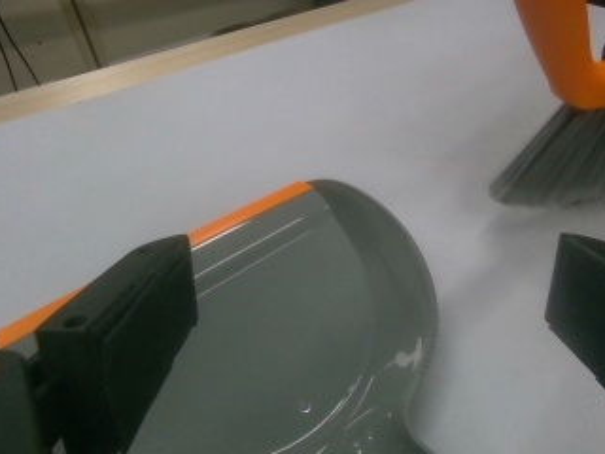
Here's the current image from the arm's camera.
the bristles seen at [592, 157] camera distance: 208 mm
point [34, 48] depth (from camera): 1197 mm
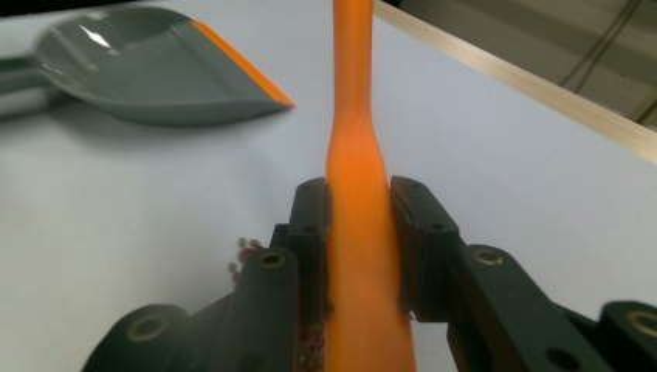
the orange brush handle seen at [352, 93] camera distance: 98 mm
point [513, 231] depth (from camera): 208 mm
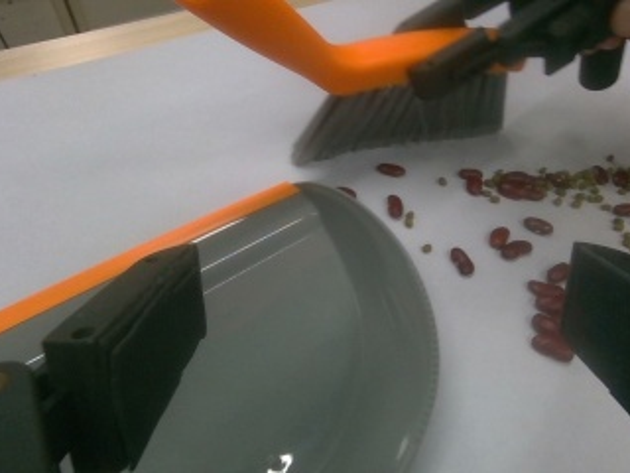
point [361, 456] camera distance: 148 mm
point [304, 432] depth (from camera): 153 mm
